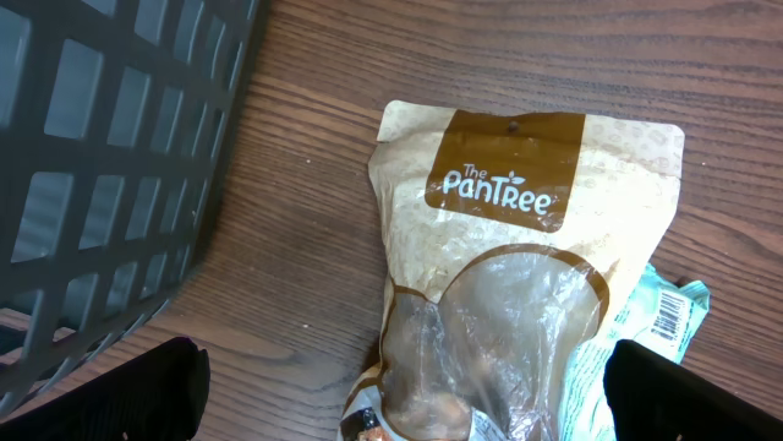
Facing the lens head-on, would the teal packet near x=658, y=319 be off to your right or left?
left
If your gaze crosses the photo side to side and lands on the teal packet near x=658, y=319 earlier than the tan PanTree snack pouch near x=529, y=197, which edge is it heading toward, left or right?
left
